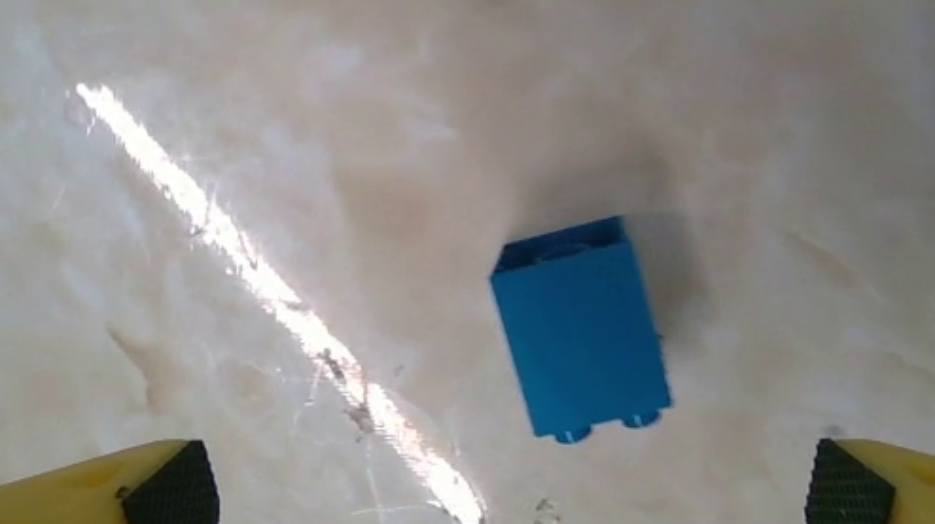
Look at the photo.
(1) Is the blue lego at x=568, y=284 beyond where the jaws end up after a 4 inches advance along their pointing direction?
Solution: no
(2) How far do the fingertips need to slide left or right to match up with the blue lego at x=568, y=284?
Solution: 0.5 inches to the right
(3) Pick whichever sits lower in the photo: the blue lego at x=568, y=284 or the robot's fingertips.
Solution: the robot's fingertips
